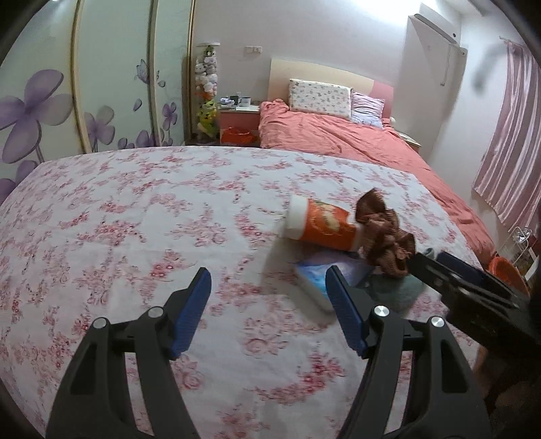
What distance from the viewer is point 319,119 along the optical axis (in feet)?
5.541

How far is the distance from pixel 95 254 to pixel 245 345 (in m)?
0.194

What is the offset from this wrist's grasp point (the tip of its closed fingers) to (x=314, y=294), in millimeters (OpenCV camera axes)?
(39, 29, 39)

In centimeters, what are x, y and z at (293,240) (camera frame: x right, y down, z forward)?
(2.6, 2.2, 22.9)

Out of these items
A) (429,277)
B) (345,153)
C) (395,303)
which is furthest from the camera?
(345,153)

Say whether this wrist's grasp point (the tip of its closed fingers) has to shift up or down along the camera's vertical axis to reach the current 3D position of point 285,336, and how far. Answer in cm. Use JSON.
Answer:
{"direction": "down", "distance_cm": 6.0}

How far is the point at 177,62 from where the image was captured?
1.342 m

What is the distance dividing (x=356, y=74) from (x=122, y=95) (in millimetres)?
2231

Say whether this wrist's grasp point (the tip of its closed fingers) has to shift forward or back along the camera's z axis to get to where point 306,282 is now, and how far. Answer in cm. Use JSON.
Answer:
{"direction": "forward", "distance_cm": 4.2}

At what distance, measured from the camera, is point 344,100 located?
5.783ft

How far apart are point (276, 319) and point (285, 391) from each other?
0.209ft

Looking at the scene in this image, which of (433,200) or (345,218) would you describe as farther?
(433,200)

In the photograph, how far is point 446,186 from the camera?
109.4 cm

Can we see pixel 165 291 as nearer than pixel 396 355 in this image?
No

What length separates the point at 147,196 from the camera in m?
0.257

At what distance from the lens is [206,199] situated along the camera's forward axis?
0.268 m

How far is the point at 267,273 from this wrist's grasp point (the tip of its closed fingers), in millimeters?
67

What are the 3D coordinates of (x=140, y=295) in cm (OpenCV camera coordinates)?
(-11.9, 6.9, 15.5)

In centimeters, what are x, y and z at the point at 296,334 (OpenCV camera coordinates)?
(2.2, 9.4, 15.3)

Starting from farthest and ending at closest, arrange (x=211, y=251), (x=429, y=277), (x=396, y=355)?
(x=211, y=251)
(x=429, y=277)
(x=396, y=355)

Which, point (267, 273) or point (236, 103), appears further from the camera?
point (236, 103)

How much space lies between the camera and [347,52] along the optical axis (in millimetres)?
1570

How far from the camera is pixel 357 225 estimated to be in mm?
186

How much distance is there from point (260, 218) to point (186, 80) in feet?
7.122

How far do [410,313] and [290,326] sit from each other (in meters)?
0.134

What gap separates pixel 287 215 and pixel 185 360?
0.492 feet

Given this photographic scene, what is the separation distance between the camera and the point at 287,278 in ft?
0.636
